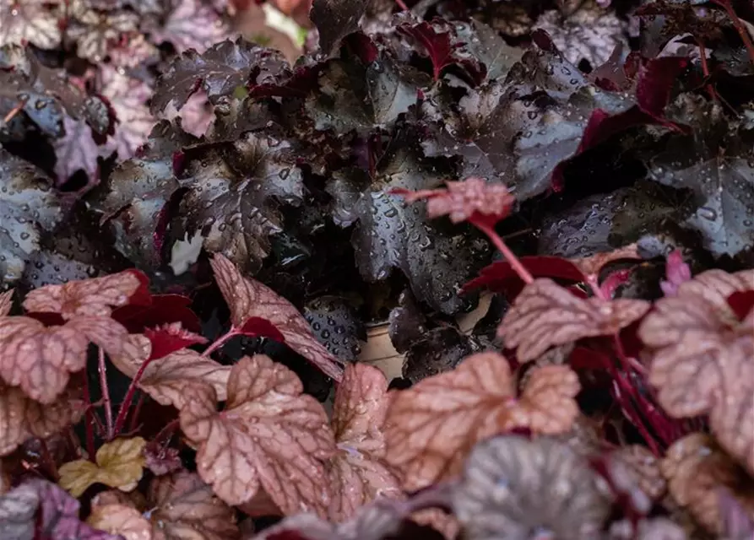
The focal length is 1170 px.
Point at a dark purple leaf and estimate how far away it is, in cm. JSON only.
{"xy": [239, 196], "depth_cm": 63.2}
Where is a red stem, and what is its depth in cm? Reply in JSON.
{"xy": [105, 394], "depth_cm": 53.7}
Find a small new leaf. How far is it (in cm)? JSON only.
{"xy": [106, 467], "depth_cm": 52.3}
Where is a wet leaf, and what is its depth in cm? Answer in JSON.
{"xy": [471, 415], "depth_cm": 43.9}
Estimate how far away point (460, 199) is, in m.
0.471
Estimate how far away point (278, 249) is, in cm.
67.9
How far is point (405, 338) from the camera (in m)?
0.655
